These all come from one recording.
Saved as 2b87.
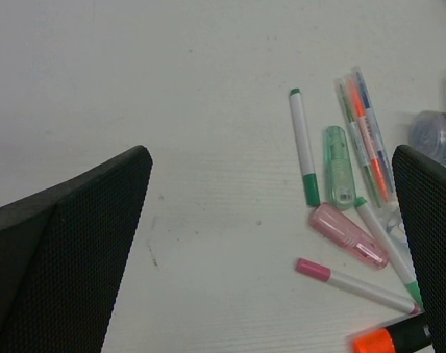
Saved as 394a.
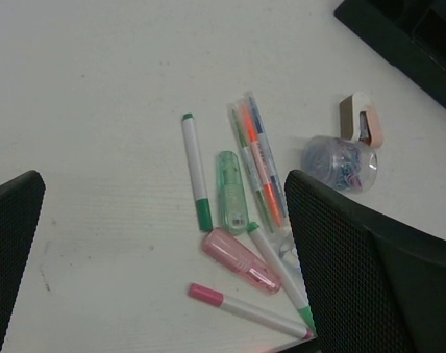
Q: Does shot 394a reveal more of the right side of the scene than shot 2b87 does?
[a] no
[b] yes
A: [b] yes
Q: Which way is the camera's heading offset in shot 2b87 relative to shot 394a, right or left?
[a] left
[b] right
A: [a] left
